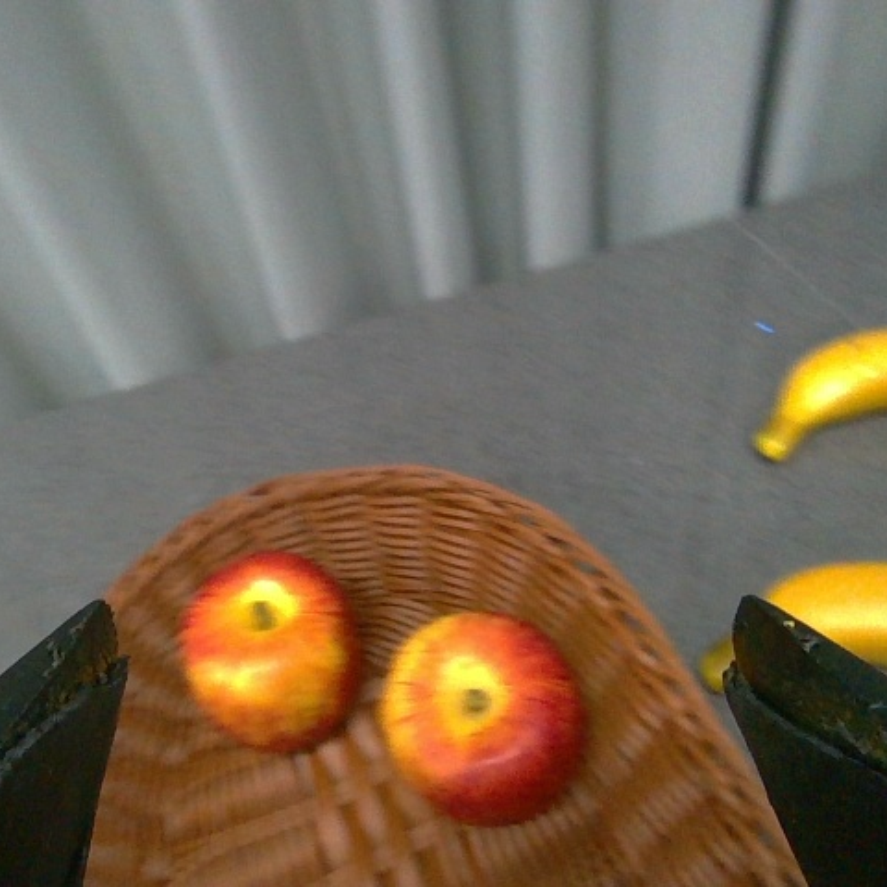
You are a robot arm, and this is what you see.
Q: The banana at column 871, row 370 would fall on which page of a book spread, right or left, if the image is printed as-is?
A: Right.
Q: If the hand sits mid-frame, which side of it, left or right, has less room to spare because of the banana?
A: Right.
